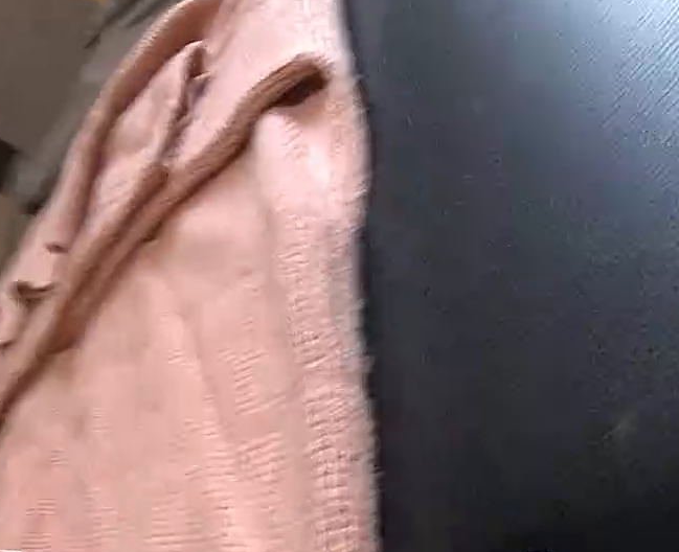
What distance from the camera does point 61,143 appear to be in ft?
3.217

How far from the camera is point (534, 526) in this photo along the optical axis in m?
0.121

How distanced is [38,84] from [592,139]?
115.5cm

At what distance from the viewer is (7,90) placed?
3.549 feet

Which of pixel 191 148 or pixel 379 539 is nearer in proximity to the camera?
pixel 379 539

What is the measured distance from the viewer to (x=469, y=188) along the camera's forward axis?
17.8 cm

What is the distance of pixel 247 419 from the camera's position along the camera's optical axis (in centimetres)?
19.1

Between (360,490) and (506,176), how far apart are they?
0.297 ft

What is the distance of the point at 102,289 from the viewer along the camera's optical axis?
317 millimetres

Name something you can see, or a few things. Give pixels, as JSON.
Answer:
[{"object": "sweater", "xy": [185, 483]}]

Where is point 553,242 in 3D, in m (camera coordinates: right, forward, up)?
(0.051, 0.148, 0.009)

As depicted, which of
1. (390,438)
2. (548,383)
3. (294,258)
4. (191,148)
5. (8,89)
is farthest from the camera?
(8,89)

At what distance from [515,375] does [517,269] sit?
0.027 metres

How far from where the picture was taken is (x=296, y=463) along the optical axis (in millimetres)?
168

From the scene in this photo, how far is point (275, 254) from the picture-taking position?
21.0 centimetres

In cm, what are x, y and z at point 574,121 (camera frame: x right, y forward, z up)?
(6.2, 15.8, 4.2)

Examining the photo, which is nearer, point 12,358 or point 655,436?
point 655,436

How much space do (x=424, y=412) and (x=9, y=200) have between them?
1168mm
